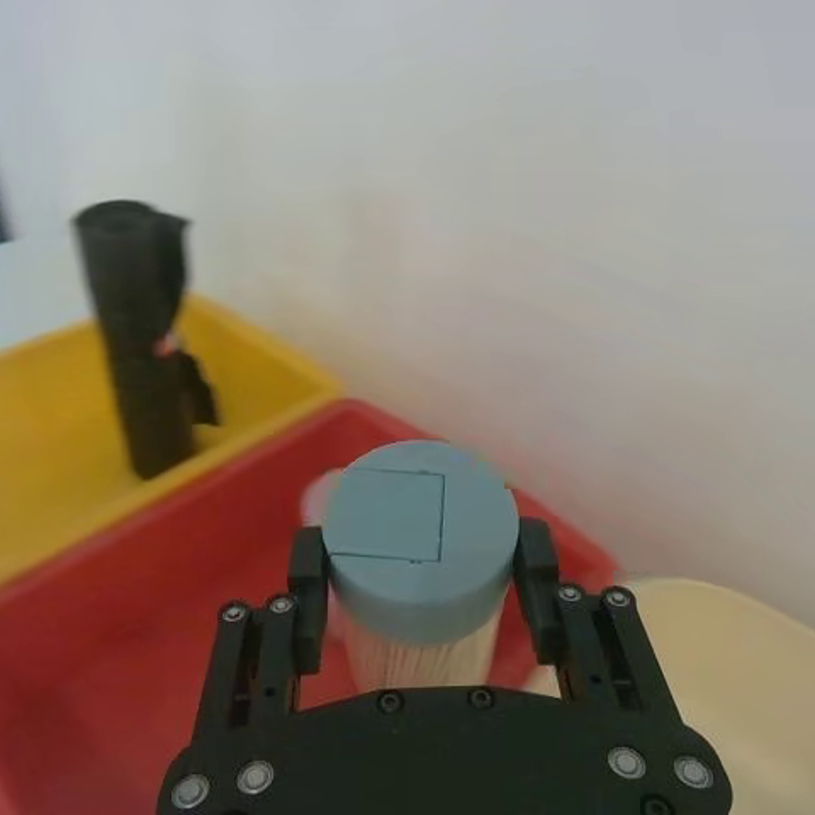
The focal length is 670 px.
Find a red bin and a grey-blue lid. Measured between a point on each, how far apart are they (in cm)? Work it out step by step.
Red bin: at (53, 691), depth ≈ 29.8 cm
Grey-blue lid: at (420, 522), depth ≈ 16.5 cm
Offset across the image ≈ 18.9 cm
Depth offset = 29.8 − 16.5 = 13.3 cm
Straight-line distance = √(offset across the image² + depth offset²) = √(18.9² + 13.3²) = 23.1 cm
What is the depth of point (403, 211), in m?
0.373
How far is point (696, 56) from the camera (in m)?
0.236
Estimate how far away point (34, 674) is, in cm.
28.8
